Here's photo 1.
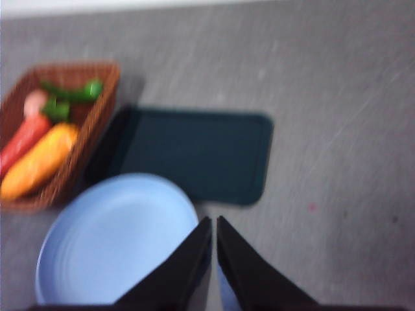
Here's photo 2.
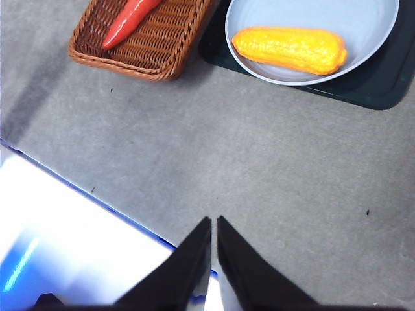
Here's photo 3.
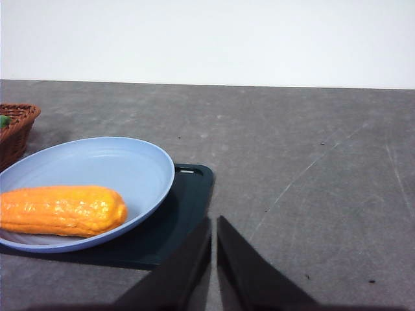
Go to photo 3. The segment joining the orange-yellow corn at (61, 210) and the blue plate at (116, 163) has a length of 131 mm.
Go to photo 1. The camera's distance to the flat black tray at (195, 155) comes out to 429 mm.
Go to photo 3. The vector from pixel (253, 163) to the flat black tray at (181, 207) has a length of 134 mm.
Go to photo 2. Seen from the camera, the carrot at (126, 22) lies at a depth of 437 mm.
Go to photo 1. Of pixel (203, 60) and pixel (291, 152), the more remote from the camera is pixel (203, 60).
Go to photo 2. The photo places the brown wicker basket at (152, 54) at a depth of 426 mm.
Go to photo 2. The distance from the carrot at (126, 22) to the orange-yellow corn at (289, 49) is 254 mm.
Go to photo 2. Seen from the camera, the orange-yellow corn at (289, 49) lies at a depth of 327 mm.
